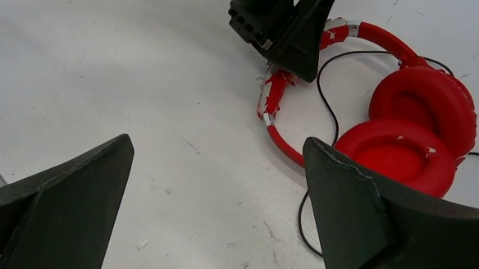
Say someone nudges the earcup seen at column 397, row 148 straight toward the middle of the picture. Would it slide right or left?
left
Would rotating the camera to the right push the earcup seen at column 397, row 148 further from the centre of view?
no
